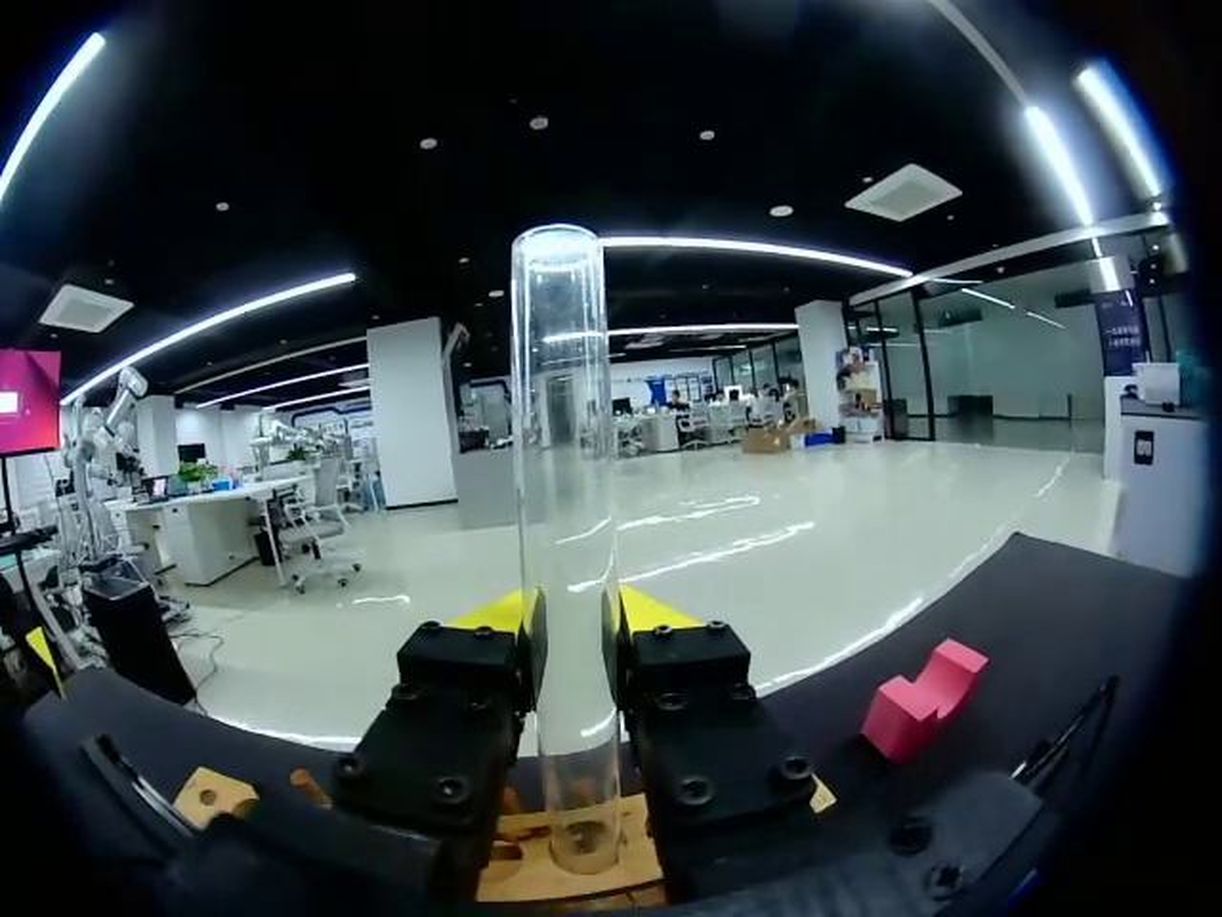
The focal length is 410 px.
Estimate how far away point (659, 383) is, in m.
5.186
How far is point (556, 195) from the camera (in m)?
2.989
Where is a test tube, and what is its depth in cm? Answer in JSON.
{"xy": [562, 362], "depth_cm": 8.2}
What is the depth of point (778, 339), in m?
5.430
